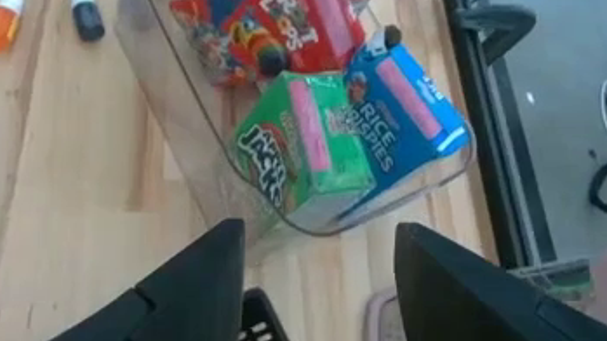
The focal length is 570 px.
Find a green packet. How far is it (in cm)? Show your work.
Position in the image: (296, 141)
Opposite edges: (276, 79), (322, 227)
Span in pixels = √((322 − 276)² + (227 − 79)²) = 155 px
Actual span ≈ 8.8 cm
Distance from the camera = focal length × actual span / span in pixels = 570 × 8.8 / 155 = 32.4 cm
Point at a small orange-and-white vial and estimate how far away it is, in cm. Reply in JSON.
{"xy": [2, 21], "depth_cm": 37.7}
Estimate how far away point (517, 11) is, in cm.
58.1
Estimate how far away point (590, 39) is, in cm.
231.8
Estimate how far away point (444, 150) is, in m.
0.327
